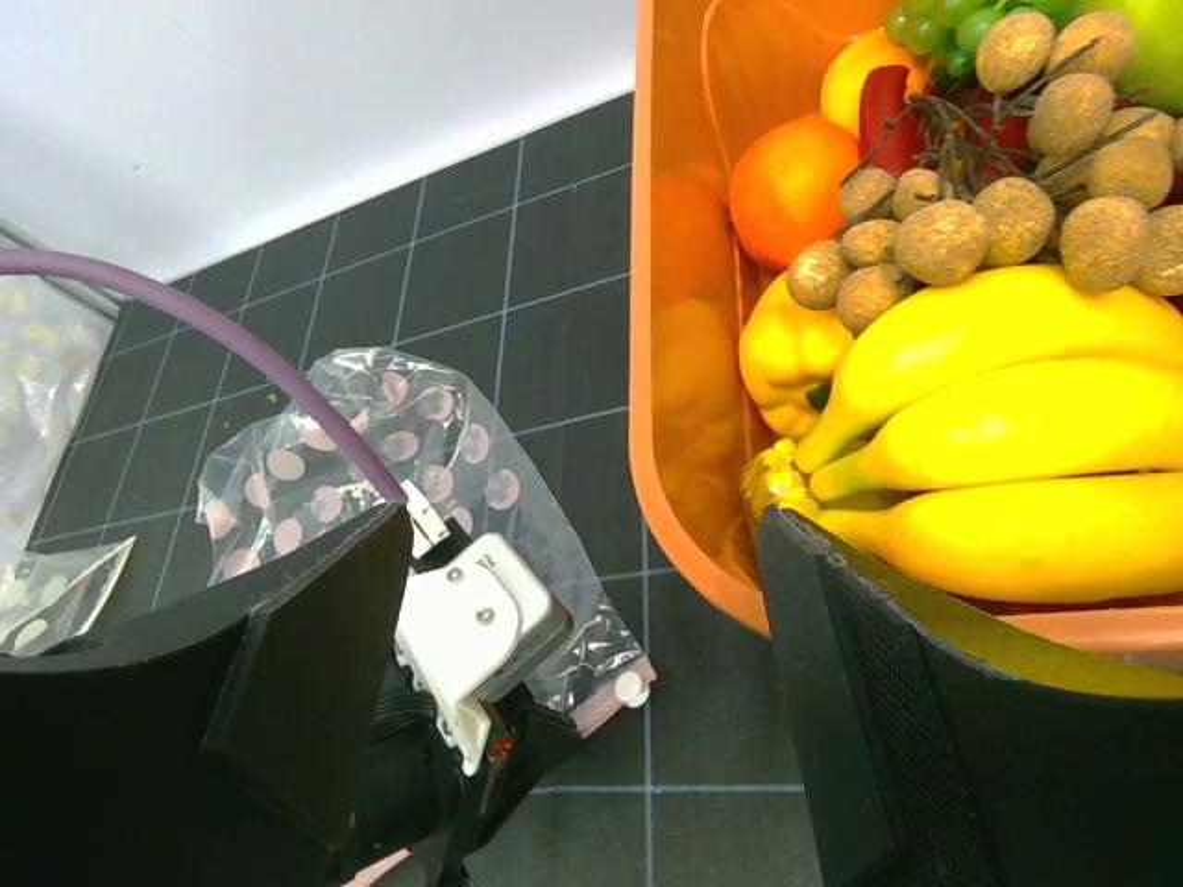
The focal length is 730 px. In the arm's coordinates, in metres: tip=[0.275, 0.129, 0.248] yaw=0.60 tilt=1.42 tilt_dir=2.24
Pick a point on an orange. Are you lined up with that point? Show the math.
Orange: at (792, 182)
Going straight down, the gripper lands at: (823, 714)
Error right in the image ≈ 0.042 m (as if seen from straight overhead; perspective puts the point's pixel left of the landing spot)
Error up in the image ≈ 0.223 m
Image right, in the arm's axes = (cos(yaw), sin(yaw)) = (cos(0.60), sin(0.60)) = (0.825, 0.565)
Image up, in the arm's axes = (-sin(yaw), cos(yaw)) = (-0.565, 0.825)
Move = error right × image right + error up × image up = 0.042 × (0.825, 0.565) + 0.223 × (-0.565, 0.825) = (-0.091, 0.208) m
New position = tip + move = (0.275, 0.129) + (-0.091, 0.208) = (0.184, 0.337) m
Length of the move = √((-0.091)² + 0.208²) = 0.227 m
Lined up (within 0.02 m)? 0.227 ≥ 0.02, so no
